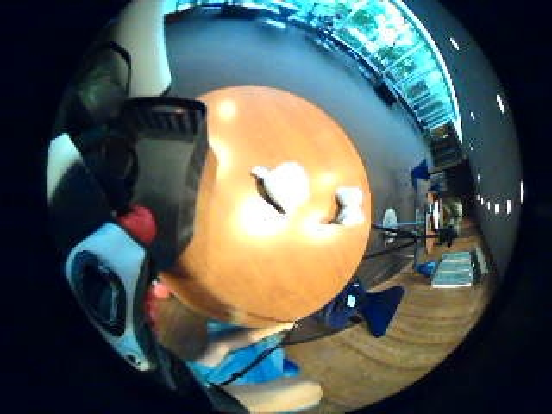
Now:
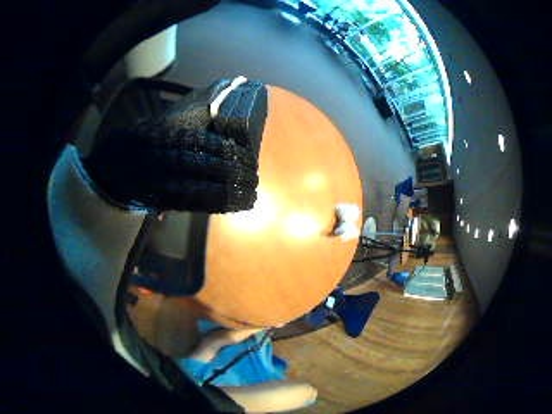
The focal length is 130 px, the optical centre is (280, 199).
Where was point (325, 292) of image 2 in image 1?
[337, 286]
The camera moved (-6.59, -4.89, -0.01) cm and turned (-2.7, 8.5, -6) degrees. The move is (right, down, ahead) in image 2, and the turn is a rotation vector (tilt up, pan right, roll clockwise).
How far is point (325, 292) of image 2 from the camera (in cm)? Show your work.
Match in image 1: (337, 286)
Lens distortion: too large to triangulate
Depth by eye ≈ 40.5 cm
